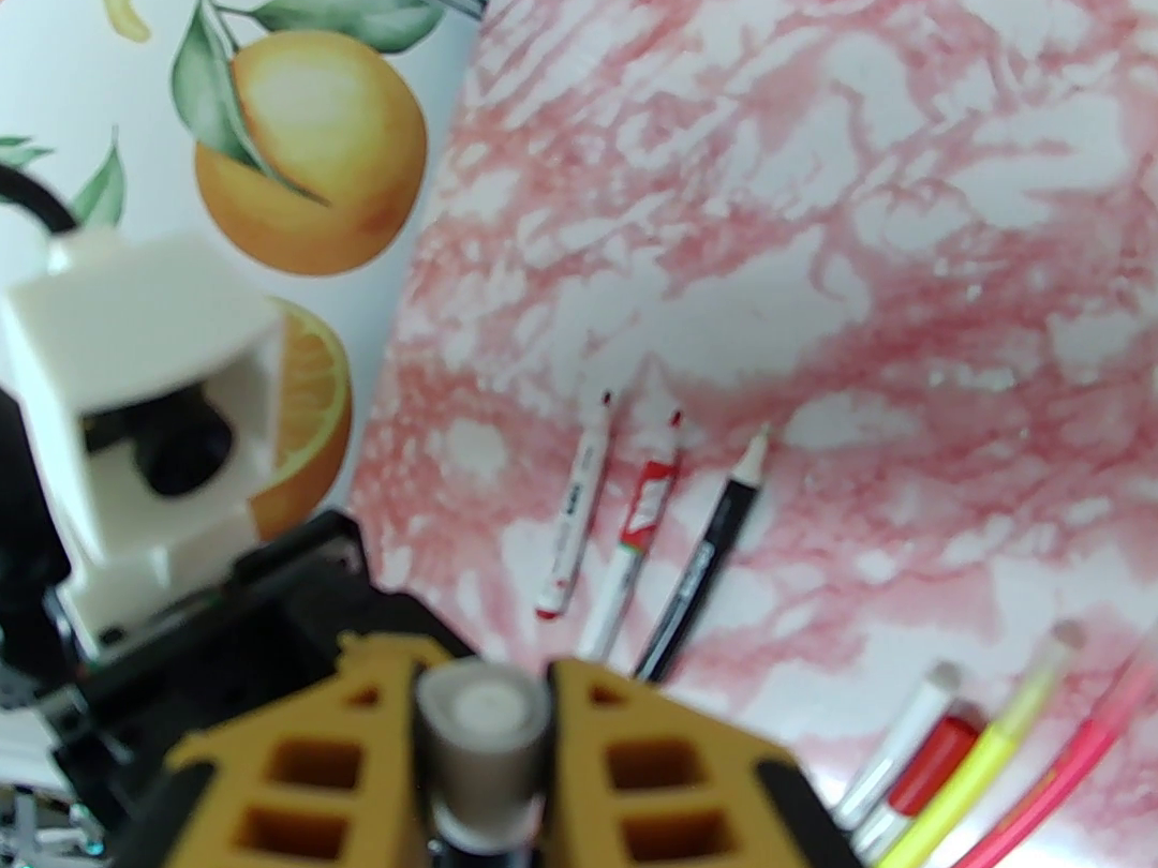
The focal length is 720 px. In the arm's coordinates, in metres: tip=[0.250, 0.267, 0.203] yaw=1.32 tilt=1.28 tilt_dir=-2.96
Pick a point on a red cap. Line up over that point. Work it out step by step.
Red cap: pixel (953, 738)
Going straight down, the gripper lands at: (970, 661)
Error right in the image ≈ -0.004 m
Error up in the image ≈ -0.027 m
Image right, in the arm's axes = (cos(yaw), sin(yaw)) = (cos(1.32), sin(1.32)) = (0.248, 0.969)
Image up, in the arm's axes = (-sin(yaw), cos(yaw)) = (-0.969, 0.248)
Move = error right × image right + error up × image up = -0.004 × (0.248, 0.969) + (-0.027) × (-0.969, 0.248) = (0.025, -0.011) m
Target = tip + move = (0.250, 0.267) + (0.025, -0.011) = (0.275, 0.256) m
Distance to move = √(0.025² + (-0.011)²) = 0.027 m
Already lined up (within 0.02 m)? 0.027 ≥ 0.02, so no
